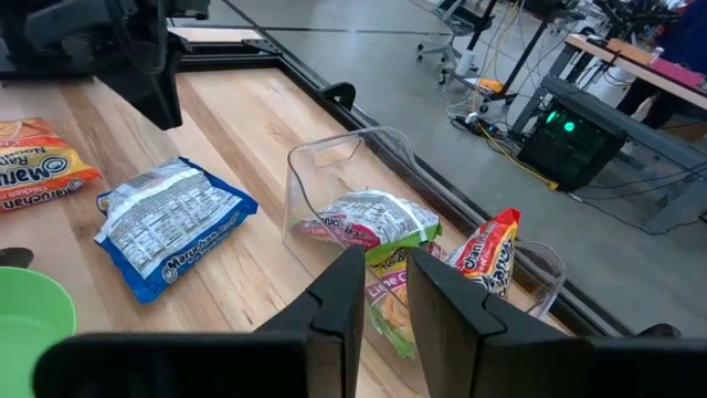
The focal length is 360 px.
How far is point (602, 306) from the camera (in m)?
1.821
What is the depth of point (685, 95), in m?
2.103
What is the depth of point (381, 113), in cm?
271.2
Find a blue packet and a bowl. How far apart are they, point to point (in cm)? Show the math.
Blue packet: pixel (172, 210), depth: about 32.4 cm
Bowl: pixel (38, 310), depth: about 26.1 cm
Offset across the image: about 9.9 cm
Depth offset = 32.4 - 26.1 = 6.3 cm
Total distance = sqrt(offset across the image^2 + depth offset^2) = sqrt(9.9^2 + 6.3^2) = 11.7 cm
